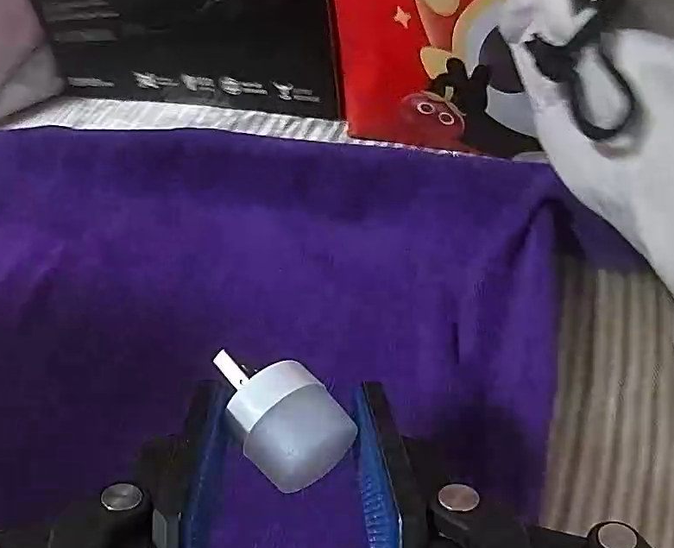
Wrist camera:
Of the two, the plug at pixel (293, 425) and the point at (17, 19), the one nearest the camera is the plug at pixel (293, 425).
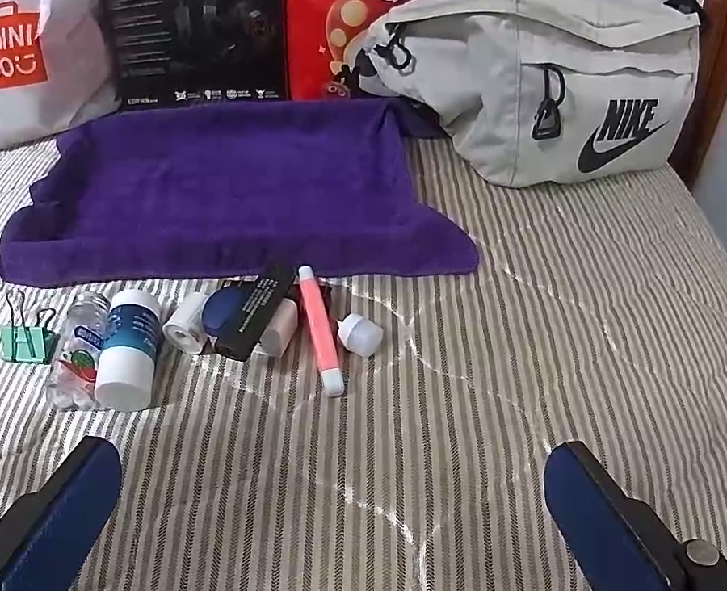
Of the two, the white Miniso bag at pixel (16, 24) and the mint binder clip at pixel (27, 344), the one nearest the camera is the mint binder clip.
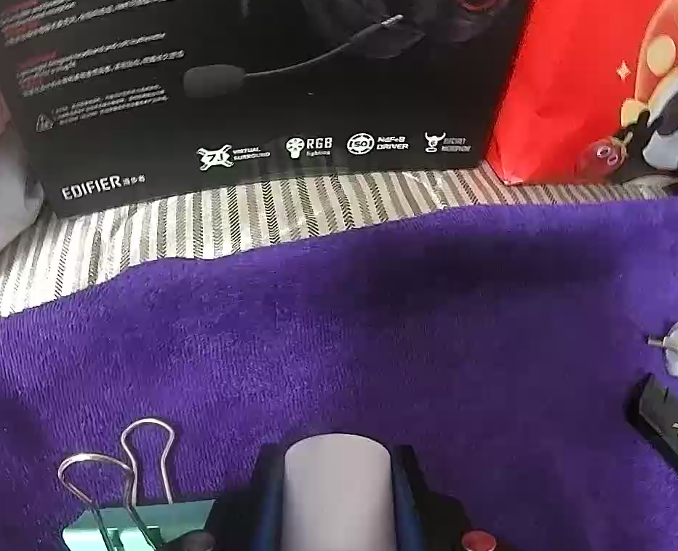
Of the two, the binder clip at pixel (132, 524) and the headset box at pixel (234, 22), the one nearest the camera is the binder clip.
